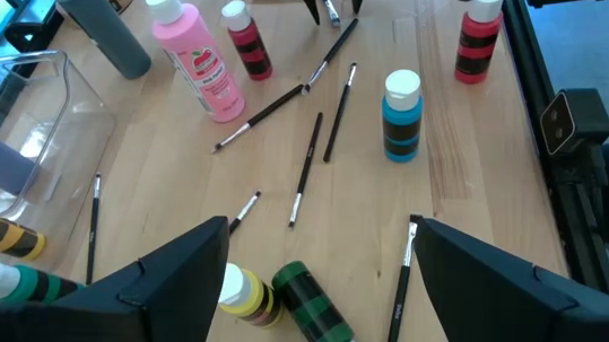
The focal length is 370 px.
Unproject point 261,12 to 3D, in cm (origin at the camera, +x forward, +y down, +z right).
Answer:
(54.3, -23.7, -6.5)

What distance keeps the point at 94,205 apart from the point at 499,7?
47.2 centimetres

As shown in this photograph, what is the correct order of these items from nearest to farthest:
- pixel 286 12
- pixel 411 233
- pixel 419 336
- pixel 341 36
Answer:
pixel 419 336 → pixel 411 233 → pixel 341 36 → pixel 286 12

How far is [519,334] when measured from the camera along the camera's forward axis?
0.067 meters

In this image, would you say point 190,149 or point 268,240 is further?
point 190,149

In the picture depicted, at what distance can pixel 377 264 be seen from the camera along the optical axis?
1.075 ft

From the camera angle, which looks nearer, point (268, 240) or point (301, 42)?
point (268, 240)

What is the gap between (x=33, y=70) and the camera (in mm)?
599

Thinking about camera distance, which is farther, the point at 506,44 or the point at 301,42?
the point at 301,42

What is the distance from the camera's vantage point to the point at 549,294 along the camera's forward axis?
0.213ft

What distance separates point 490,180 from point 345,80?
196mm

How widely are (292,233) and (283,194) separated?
44 mm

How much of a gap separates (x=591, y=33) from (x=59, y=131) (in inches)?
70.07

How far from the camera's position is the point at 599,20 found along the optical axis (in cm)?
145.6

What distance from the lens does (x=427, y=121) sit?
391mm

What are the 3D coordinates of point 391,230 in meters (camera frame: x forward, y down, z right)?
(0.341, 0.055, 0.079)

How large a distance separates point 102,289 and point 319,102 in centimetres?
39.0

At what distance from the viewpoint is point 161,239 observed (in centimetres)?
38.4

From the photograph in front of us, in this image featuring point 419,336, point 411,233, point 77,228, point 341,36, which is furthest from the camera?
point 341,36

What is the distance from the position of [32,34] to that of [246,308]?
0.676 m

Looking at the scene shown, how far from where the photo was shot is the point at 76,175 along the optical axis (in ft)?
1.498

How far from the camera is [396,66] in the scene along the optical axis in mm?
439

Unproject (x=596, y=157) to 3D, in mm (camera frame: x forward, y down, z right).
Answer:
(296, -11, 229)
